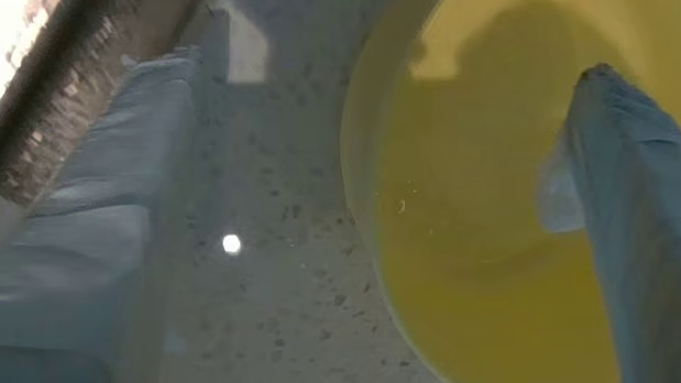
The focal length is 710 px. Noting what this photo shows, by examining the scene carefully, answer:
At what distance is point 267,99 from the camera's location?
0.607 feet

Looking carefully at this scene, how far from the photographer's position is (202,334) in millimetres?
197

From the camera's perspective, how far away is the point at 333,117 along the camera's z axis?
196 millimetres

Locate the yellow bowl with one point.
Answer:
(479,178)

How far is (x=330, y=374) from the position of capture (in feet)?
0.706

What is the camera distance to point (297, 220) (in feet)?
0.649

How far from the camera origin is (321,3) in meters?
0.181

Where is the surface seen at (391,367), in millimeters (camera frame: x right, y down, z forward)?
(15, 53, 222)

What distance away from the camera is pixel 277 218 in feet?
0.645

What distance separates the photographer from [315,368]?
21.3 centimetres
